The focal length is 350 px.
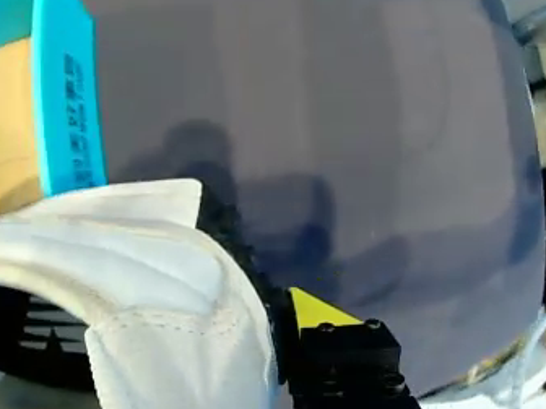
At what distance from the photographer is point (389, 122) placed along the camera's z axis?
1.291 feet

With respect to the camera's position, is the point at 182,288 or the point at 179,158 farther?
the point at 179,158

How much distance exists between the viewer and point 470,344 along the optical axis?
45.7 centimetres

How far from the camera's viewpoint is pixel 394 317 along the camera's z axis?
41.9cm

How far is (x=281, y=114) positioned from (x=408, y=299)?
288 millimetres

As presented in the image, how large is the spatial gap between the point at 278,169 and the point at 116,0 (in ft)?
0.906

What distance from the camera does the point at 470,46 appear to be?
41.3 cm

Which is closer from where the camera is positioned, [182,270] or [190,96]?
[182,270]

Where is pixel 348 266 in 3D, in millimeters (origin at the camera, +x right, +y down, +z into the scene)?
(89, 75, 398)

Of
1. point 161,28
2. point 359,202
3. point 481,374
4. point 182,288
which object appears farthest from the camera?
point 481,374

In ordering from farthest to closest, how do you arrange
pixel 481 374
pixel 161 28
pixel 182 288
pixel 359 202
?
1. pixel 481 374
2. pixel 359 202
3. pixel 161 28
4. pixel 182 288

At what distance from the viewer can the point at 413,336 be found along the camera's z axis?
429mm

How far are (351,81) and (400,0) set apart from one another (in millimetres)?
154

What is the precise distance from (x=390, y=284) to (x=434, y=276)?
0.071m

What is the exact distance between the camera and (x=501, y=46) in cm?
42.7

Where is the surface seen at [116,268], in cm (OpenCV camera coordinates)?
(-3.8, 1.7, 7.8)

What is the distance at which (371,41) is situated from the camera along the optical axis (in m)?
0.381

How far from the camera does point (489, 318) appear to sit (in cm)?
46.1

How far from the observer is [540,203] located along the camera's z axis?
0.466 m

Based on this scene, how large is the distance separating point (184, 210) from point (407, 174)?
35.2 centimetres

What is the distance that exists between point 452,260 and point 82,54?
0.519m

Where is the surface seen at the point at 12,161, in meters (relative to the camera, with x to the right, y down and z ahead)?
(-0.295, -0.038, 0.306)

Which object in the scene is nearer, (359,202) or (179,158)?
(179,158)
